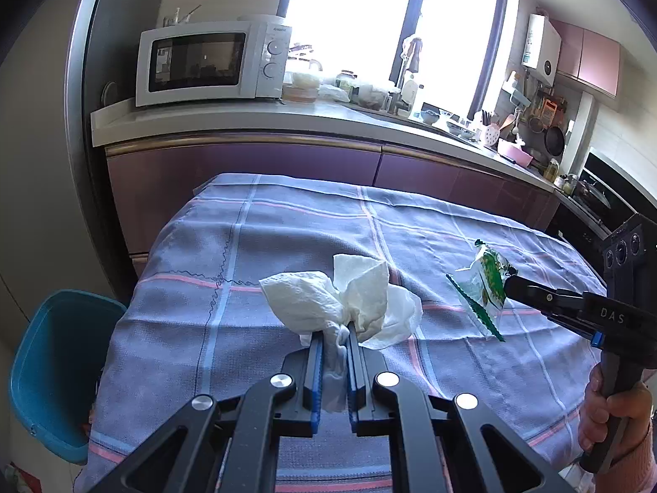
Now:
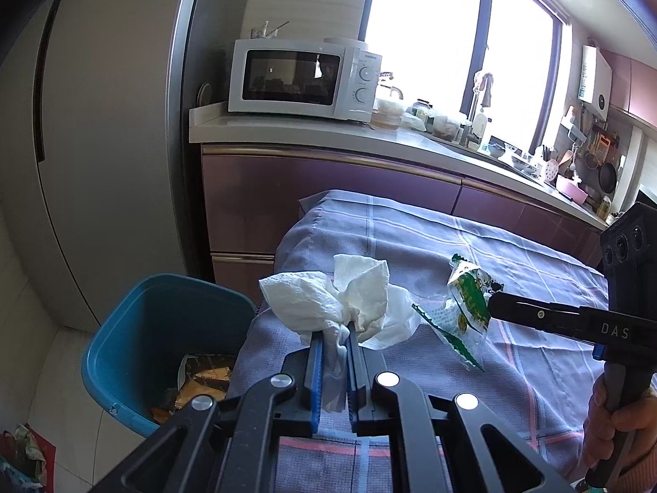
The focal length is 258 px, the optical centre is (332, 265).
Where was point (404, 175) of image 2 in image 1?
[313, 148]
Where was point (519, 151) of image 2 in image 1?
[456, 117]
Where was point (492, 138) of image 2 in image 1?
[425, 104]
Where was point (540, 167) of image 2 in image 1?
[480, 132]
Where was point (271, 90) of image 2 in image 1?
[176, 78]
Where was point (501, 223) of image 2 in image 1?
[434, 190]
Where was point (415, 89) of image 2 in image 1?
[339, 60]
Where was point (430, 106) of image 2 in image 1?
[355, 76]
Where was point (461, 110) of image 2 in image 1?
[390, 79]
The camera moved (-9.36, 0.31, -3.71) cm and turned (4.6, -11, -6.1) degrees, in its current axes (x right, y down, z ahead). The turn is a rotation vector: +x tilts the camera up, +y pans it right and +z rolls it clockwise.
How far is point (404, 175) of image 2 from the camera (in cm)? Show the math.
Match in image 1: (313, 148)
Lens distortion: too large to triangulate
Estimated depth ≈ 62.6 cm
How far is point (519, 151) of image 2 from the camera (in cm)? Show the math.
Match in image 1: (456, 117)
Lens distortion: too large to triangulate
Estimated depth ≈ 120.3 cm
